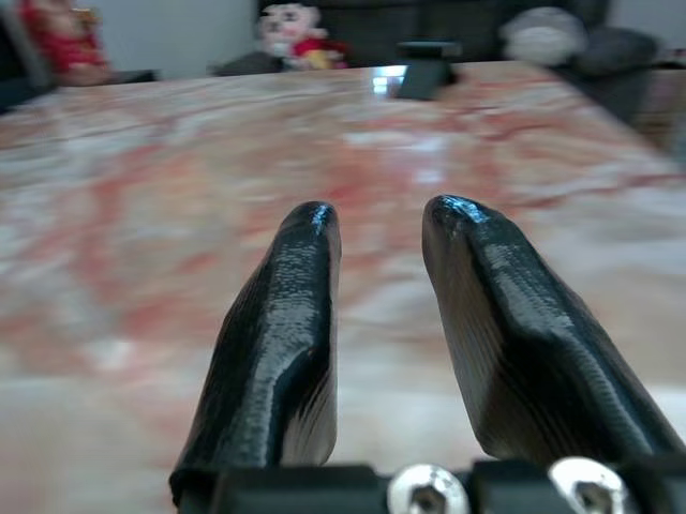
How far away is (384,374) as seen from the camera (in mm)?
202

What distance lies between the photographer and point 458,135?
18.35 inches

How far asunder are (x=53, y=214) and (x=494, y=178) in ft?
1.236

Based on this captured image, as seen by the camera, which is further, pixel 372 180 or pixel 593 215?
pixel 372 180

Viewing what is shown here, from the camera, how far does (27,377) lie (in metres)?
0.217

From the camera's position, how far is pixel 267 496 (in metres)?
0.051

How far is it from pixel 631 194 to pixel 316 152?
0.280 m

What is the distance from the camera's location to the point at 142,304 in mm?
258

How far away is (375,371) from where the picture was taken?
204 mm

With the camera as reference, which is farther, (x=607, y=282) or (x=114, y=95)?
(x=114, y=95)

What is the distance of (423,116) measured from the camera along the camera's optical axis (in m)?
0.532

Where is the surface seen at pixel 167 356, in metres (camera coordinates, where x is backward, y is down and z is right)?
(-0.222, 0.054, -0.088)

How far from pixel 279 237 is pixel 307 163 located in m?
0.359

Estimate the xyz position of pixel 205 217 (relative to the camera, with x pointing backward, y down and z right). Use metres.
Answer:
(-0.345, -0.026, -0.107)

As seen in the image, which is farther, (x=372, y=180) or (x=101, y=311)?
(x=372, y=180)

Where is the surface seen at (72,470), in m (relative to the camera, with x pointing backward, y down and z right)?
(-0.173, 0.088, -0.106)

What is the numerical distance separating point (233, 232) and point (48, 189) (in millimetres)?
228

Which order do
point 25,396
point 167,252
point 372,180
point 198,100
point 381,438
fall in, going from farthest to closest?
point 198,100
point 372,180
point 167,252
point 25,396
point 381,438

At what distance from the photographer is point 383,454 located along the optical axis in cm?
16.8

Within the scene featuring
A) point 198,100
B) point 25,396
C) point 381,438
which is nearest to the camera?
point 381,438

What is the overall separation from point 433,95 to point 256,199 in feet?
1.097

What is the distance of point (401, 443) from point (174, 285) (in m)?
0.172

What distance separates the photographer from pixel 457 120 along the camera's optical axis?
508mm
